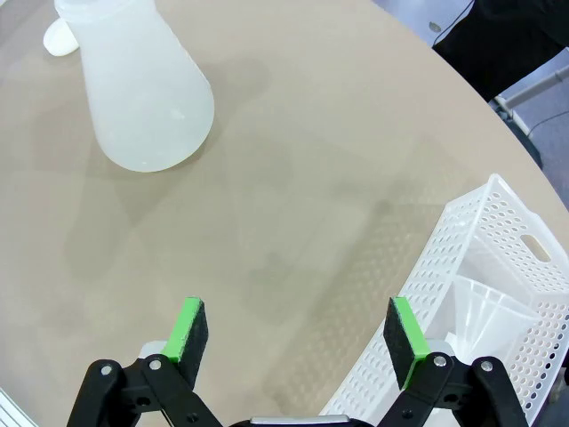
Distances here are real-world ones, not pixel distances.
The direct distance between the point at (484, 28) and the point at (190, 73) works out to 77 cm.
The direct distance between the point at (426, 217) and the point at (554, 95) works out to 236 cm.
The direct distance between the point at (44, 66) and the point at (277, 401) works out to 40 cm.
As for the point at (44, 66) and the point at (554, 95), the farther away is the point at (554, 95).
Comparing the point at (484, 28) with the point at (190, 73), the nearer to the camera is the point at (190, 73).
